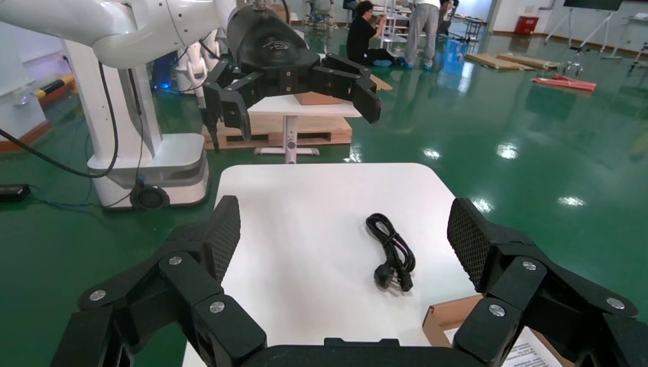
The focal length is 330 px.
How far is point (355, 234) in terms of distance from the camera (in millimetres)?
672

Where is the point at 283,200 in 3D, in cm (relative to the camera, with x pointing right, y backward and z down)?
(-9.8, -76.2, 3.0)

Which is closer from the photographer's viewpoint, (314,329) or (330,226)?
(314,329)

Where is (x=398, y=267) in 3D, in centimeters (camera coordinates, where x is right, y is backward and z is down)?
(12.6, -58.0, 13.9)

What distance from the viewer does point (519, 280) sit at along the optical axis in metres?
0.093

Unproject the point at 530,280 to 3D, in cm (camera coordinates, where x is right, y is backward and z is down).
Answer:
(5.8, -9.3, 2.6)

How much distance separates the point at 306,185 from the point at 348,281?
30.7 cm

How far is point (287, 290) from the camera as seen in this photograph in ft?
1.821

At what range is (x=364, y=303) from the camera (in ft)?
1.767

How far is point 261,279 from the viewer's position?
0.570m

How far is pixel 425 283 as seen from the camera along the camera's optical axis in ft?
1.884

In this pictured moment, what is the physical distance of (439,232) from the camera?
67.7 centimetres

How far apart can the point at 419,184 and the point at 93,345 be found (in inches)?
31.50

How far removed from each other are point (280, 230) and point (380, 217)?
20.8 cm

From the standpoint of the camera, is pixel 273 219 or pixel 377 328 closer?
pixel 377 328

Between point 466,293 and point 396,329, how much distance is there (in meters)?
0.144

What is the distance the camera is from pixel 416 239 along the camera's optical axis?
25.97 inches

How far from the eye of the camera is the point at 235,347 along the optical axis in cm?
7.1

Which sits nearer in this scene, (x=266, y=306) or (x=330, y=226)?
(x=266, y=306)

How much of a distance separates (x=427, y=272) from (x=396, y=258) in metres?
0.059

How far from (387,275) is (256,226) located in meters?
0.283
